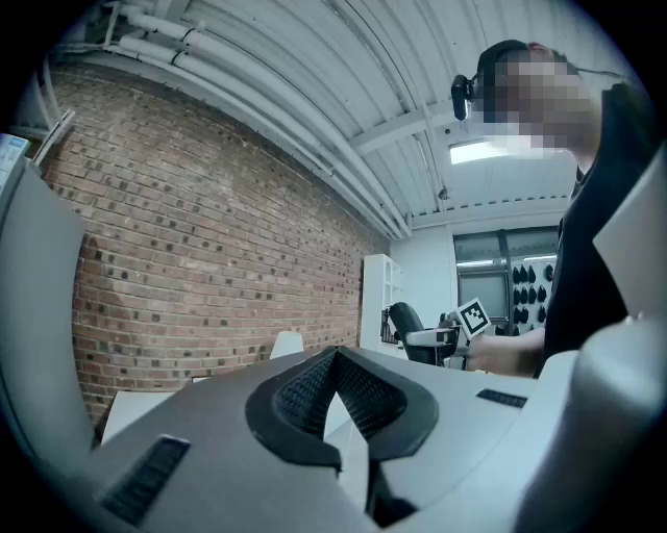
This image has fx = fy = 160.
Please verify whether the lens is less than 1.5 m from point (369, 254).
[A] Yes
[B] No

B

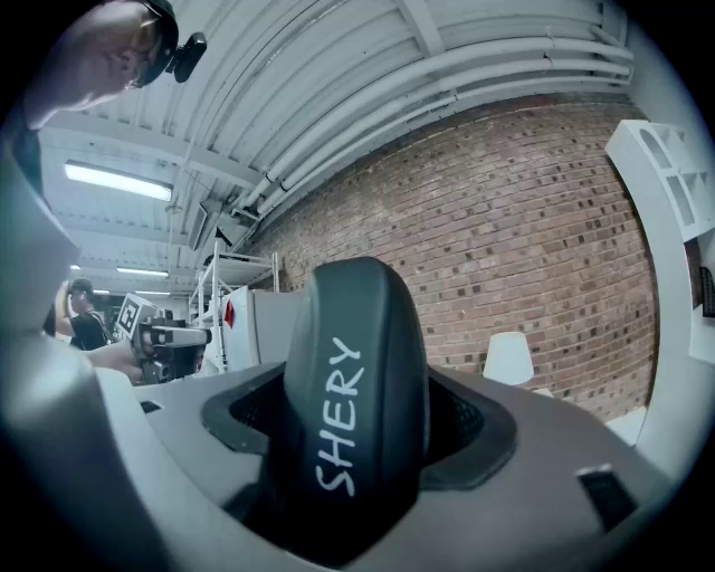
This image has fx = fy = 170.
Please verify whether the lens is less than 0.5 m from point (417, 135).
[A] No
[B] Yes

A

